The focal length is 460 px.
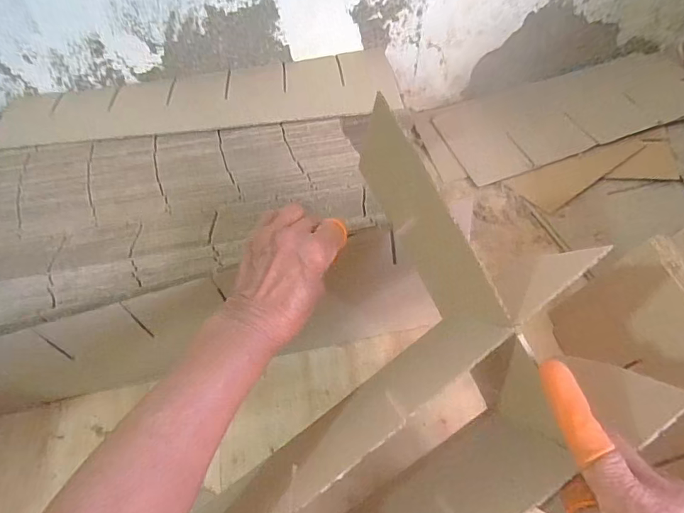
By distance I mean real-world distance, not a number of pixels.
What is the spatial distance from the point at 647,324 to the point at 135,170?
0.570 metres

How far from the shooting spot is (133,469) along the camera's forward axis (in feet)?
0.775

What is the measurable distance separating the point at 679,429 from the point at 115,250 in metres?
0.546

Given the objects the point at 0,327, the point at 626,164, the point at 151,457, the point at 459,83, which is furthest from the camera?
the point at 459,83

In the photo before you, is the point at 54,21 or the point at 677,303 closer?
the point at 677,303

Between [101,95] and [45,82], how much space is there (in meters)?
0.080

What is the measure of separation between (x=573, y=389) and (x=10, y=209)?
0.577m

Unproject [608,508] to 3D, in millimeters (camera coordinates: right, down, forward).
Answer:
(132, 125, 236)

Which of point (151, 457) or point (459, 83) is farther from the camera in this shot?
point (459, 83)

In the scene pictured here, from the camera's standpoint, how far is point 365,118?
583 mm

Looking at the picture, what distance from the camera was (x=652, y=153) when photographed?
0.666 metres

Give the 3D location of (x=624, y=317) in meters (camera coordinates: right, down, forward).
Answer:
(0.276, 0.060, 0.467)

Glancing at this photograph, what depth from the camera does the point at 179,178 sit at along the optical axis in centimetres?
53.6

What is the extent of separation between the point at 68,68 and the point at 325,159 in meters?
0.409

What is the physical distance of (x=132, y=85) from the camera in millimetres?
664

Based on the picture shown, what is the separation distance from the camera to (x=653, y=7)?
0.730m

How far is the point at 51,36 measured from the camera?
0.600 meters

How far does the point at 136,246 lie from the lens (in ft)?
1.523

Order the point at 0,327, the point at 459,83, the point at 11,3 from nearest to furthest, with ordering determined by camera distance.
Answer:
1. the point at 0,327
2. the point at 11,3
3. the point at 459,83

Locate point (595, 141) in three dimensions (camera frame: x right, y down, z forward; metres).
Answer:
(0.362, -0.165, 0.681)

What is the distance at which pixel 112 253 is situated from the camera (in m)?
0.459

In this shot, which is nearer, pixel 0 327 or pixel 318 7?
pixel 0 327

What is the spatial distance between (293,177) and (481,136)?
356 millimetres
